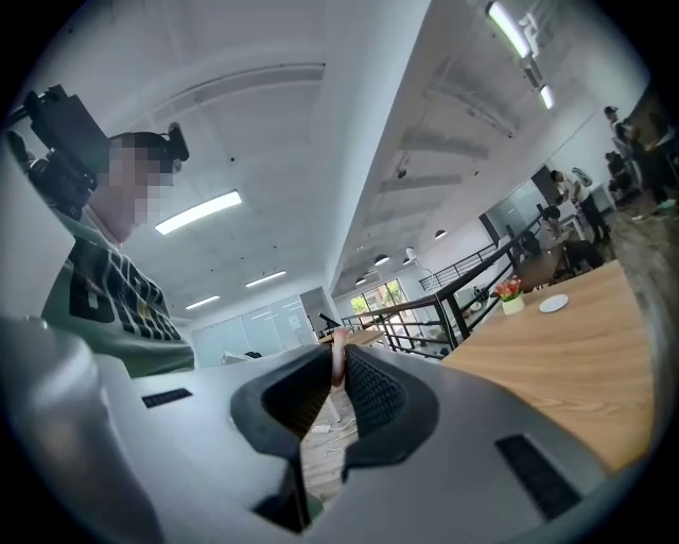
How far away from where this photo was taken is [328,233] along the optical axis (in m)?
3.496

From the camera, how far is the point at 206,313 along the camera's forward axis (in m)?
4.744

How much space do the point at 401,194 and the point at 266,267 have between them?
5257 mm

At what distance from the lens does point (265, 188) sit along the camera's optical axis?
8.789 feet

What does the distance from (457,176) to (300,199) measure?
563.5 centimetres

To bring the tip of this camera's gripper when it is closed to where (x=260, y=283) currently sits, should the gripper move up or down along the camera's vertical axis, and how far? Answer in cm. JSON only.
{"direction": "down", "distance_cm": 47.0}

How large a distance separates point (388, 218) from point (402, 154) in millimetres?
2950

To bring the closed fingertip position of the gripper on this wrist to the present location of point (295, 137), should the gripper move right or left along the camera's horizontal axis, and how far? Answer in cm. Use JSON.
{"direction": "left", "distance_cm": 68.1}

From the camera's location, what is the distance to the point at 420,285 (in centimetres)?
833.9

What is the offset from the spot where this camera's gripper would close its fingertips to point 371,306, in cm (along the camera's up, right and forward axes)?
(-185.6, 157.9, 777.2)

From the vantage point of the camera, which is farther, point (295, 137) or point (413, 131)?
point (413, 131)

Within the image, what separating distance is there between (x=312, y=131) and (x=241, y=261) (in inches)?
165.70

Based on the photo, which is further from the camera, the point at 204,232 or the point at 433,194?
the point at 433,194

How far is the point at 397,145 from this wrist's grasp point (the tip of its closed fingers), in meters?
1.506

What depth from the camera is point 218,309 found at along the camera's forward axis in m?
4.881

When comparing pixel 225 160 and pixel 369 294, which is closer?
pixel 225 160

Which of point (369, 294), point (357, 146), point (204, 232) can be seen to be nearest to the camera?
point (357, 146)

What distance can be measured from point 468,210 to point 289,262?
25.265 feet

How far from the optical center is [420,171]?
12.645 feet

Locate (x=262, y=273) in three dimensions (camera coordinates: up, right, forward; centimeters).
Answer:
(-19.3, -303.9, 588.2)

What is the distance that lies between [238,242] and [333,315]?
3.806 metres

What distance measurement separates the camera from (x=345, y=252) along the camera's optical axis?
9.718 feet

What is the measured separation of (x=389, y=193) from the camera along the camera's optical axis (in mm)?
4396

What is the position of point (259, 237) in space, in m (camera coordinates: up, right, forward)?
(0.827, -2.154, 3.950)

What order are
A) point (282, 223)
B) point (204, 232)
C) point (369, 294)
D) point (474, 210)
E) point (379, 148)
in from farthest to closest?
1. point (369, 294)
2. point (474, 210)
3. point (282, 223)
4. point (204, 232)
5. point (379, 148)

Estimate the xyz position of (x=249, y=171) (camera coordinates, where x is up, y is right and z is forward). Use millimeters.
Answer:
(1604, -1500, 2208)

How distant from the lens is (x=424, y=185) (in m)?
4.611
